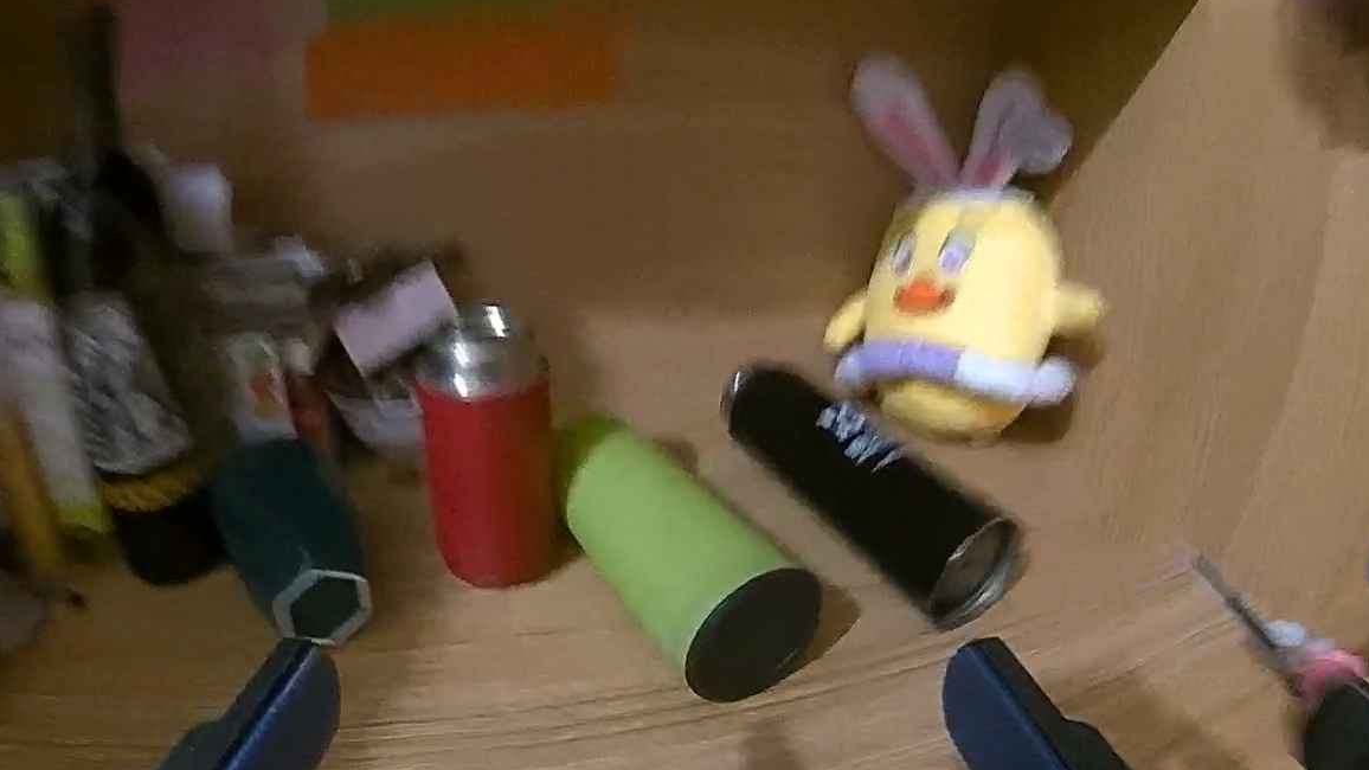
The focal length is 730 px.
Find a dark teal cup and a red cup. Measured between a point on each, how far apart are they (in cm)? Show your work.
Dark teal cup: pixel (289, 537), depth: about 29.0 cm
Red cup: pixel (487, 469), depth: about 31.6 cm
Difference in the image plane: about 9.1 cm
Depth difference = 31.6 - 29.0 = 2.6 cm
Total distance = sqrt(difference in the image plane^2 + depth difference^2) = sqrt(9.1^2 + 2.6^2) = 9.5 cm
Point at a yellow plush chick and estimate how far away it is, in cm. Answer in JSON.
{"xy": [970, 335], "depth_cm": 43.2}
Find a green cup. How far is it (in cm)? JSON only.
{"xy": [686, 549], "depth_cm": 28.8}
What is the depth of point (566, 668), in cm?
30.6
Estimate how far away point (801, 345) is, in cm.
58.0
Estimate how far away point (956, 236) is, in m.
0.444
